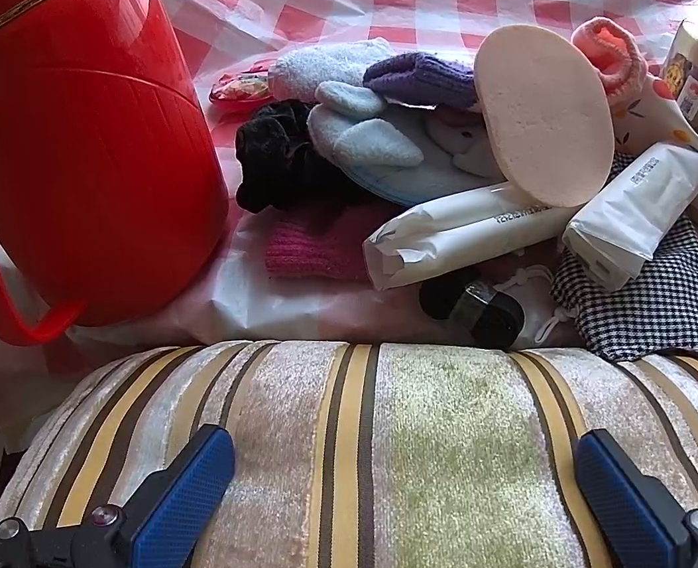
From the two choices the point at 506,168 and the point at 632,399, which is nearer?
the point at 632,399

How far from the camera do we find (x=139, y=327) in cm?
20.0

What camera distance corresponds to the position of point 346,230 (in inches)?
8.03

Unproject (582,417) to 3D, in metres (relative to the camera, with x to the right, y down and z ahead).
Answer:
(0.072, 0.041, 0.106)

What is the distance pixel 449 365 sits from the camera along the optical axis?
0.134 metres

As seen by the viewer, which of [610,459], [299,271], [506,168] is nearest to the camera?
[610,459]

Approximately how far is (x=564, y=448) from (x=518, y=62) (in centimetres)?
16.7

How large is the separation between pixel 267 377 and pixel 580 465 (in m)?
0.102

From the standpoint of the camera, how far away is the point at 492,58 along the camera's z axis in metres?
0.160

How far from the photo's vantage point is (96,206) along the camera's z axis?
14.5 cm

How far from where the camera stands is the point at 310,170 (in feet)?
0.652

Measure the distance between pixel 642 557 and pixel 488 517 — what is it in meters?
0.040

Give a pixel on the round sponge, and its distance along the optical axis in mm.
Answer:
(545, 114), 165 mm

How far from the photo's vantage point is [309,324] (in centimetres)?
19.6

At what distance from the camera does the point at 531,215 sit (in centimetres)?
17.0

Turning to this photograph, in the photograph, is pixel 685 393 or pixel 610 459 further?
pixel 685 393

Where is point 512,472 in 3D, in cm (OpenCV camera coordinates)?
(4.2, 5.0, 9.4)

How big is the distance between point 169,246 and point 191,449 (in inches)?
4.65
